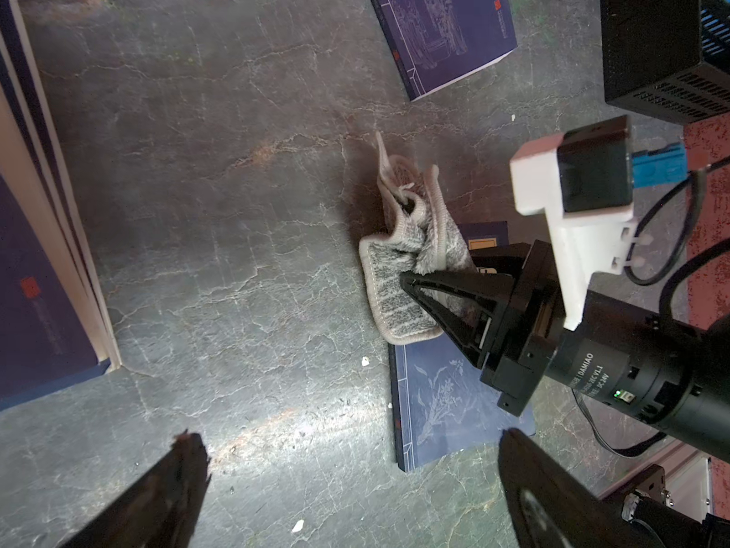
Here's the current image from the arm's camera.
**Let me know whether pixel x=188, y=357 is farther from the camera than 40 centimeters. Write 1 for yes and 0 for no.**
0

**is pixel x=530, y=181 behind pixel x=550, y=482 depth-wise
Write 1 for yes and 0 for no.**
1

**For the log: distance between pixel x=617, y=325 and pixel x=445, y=168?**
17.7 centimeters

**Pixel x=445, y=168 nearer to the lens than pixel x=42, y=348? Write 1 for yes and 0 for no.**
0

**Please tell me the depth of pixel x=409, y=466 as seen from the camera.**
25.1 centimeters

**How far off is pixel x=617, y=325 from whoever took this picture?**
17.4 centimeters

